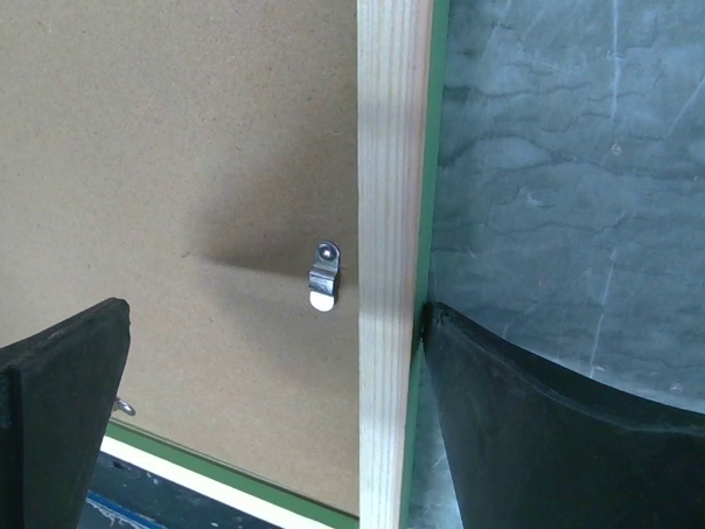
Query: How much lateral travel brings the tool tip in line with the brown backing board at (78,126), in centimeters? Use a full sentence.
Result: I need to move sideways to line up with the brown backing board at (78,126), and the move is 6.6 cm to the left.
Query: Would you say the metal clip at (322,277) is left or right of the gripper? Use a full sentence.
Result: Measured against the claw, the metal clip at (322,277) lies right.
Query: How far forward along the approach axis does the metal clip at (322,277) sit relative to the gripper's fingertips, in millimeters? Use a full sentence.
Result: The remaining forward travel before the fingers are even with the metal clip at (322,277) is 11 mm.
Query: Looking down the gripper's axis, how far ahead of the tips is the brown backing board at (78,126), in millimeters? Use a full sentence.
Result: Along where the gripper points, the separation between its tips and the brown backing board at (78,126) is 57 mm.
